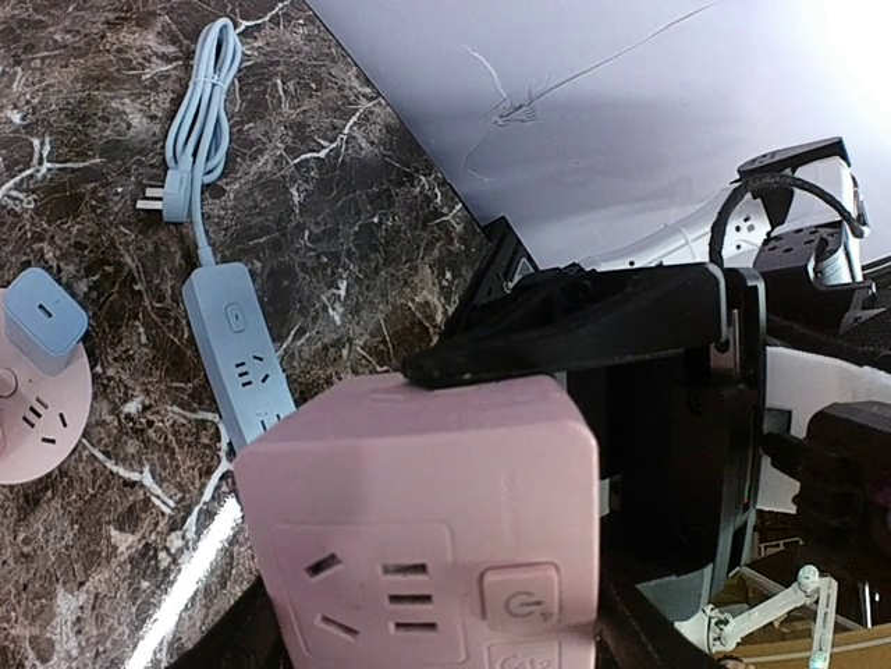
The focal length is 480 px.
Operator: Find the left/right offset of the blue adapter seen at (42, 318) relative to the tips of the gripper. In cm, please.
Robot: 17.7 centimeters to the left
Operator: how much further forward from the jaw tips to the blue adapter seen at (42, 318)
In cm, please.
Robot: 8.9 centimeters
